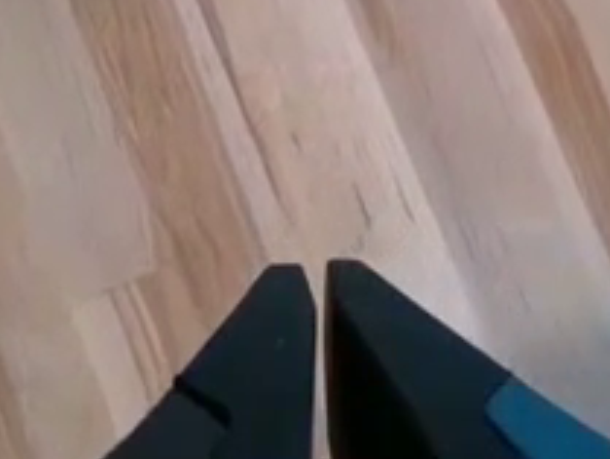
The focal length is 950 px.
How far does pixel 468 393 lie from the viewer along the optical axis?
0.07 meters

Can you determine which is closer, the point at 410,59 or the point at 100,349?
the point at 410,59

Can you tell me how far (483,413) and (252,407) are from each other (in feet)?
0.06

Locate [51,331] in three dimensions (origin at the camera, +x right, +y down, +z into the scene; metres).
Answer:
(-0.094, 0.037, 0.349)

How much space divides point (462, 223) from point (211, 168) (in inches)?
3.38

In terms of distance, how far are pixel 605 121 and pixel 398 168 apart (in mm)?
64

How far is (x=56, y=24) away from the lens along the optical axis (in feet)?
1.08

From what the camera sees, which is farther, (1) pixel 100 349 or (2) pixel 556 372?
(1) pixel 100 349

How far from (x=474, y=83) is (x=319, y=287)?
0.264ft

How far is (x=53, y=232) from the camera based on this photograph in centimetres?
34.3

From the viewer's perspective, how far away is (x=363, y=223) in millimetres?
316

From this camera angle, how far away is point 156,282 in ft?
1.10

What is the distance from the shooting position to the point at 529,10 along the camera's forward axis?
0.965ft

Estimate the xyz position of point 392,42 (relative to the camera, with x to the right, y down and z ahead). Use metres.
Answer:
(0.028, -0.060, 0.305)

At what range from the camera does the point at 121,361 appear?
344 mm

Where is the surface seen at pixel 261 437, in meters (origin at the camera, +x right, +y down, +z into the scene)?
(-0.003, 0.014, 0.067)

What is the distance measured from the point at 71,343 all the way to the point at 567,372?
0.17 m

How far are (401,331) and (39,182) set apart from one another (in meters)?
0.28

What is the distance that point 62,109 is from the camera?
335 millimetres

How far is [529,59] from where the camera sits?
29.6cm
